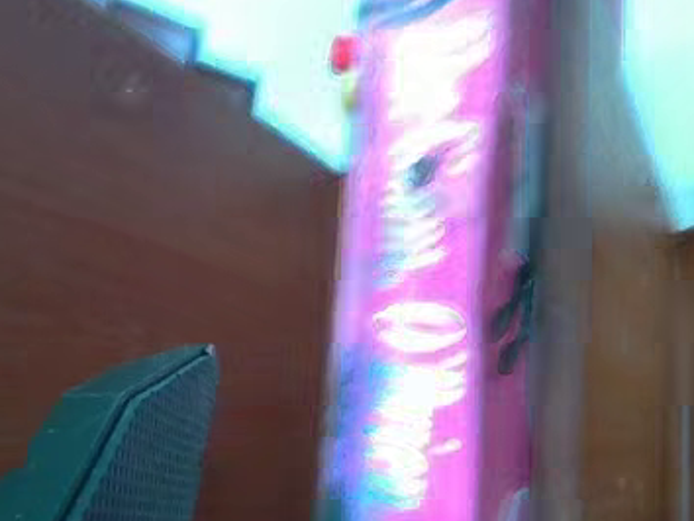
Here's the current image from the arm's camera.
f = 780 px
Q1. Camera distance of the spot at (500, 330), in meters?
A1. 0.138 m

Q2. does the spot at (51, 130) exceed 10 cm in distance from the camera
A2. yes

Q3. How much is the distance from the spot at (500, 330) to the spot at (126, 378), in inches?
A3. 2.8 in

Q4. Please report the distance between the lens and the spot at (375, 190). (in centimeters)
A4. 14.6 cm

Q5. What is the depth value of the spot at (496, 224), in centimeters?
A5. 13.8 cm

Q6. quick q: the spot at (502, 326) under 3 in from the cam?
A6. no

